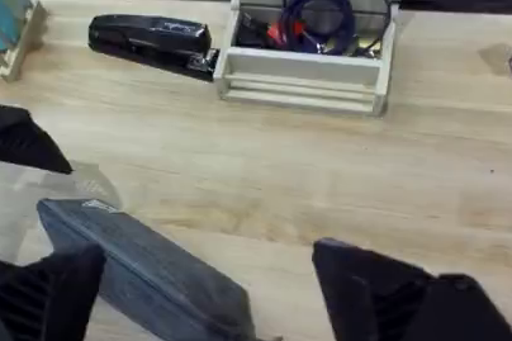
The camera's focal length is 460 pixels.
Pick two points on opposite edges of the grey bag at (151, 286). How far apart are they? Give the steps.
Physical size ≈ 8.0 cm
Endpoints: (132, 319), (178, 245)
Apparent size = sqrt((178 - 132)^2 + (319 - 245)^2) = 87 px
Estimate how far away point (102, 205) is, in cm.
51.1
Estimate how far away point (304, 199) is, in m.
0.485
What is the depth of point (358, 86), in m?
0.509
